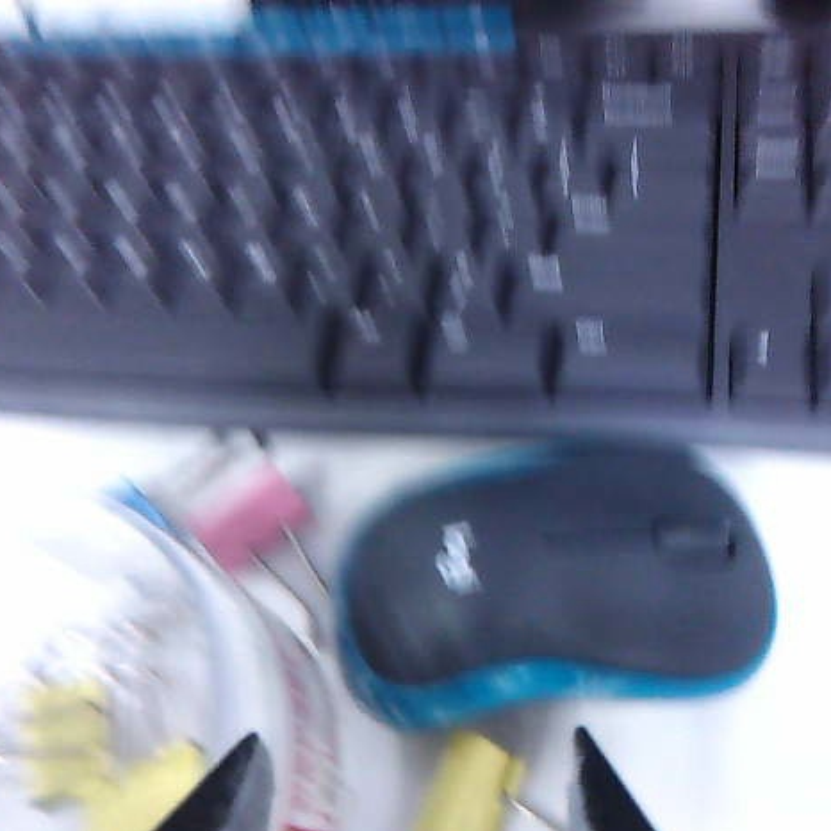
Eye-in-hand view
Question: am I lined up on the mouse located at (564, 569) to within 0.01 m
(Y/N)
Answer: N

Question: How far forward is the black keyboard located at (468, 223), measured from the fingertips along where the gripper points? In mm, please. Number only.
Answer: 157

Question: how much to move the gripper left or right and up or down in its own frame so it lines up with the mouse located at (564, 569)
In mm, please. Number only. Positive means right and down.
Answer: (20, 26)

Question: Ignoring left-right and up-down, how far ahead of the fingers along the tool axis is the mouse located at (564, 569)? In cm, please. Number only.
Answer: 5.9

